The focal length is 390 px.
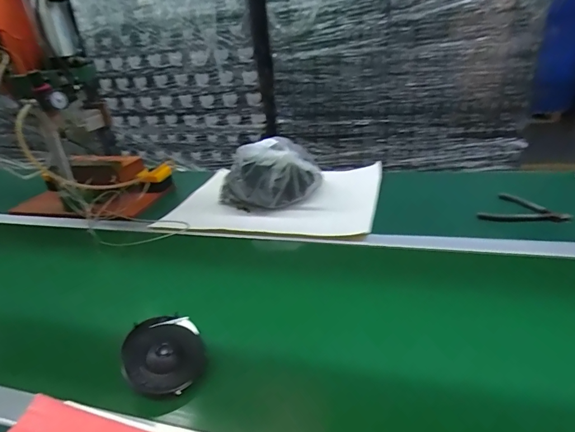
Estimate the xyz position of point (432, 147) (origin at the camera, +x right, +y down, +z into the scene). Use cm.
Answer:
(75.3, -35.5, 202.9)

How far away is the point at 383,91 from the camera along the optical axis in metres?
1.975

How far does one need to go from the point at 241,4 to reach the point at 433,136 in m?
1.150

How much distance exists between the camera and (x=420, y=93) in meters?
1.919

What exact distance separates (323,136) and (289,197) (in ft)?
4.476

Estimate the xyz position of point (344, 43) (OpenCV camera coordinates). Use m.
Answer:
(0.279, -0.839, 1.901)

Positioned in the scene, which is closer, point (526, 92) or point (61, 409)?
point (61, 409)

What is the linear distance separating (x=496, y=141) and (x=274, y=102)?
117.6 centimetres

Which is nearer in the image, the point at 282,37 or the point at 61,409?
the point at 61,409

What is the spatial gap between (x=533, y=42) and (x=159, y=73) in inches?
75.06

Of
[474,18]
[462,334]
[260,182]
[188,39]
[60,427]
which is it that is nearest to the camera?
[60,427]

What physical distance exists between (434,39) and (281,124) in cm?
88.9

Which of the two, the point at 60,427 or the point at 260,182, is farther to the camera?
the point at 260,182

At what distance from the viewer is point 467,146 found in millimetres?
1970

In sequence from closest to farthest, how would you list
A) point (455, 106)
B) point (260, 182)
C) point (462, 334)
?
1. point (462, 334)
2. point (260, 182)
3. point (455, 106)

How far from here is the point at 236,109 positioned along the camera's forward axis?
7.502ft

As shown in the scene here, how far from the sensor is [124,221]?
933mm

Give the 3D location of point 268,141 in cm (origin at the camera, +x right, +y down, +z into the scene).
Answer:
(-4.4, -17.5, 91.7)

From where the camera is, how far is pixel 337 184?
1003 mm

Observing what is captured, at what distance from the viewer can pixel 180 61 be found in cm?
228.5

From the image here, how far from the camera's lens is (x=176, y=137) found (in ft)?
8.581

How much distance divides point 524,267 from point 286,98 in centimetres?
174.4

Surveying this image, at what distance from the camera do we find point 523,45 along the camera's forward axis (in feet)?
5.562
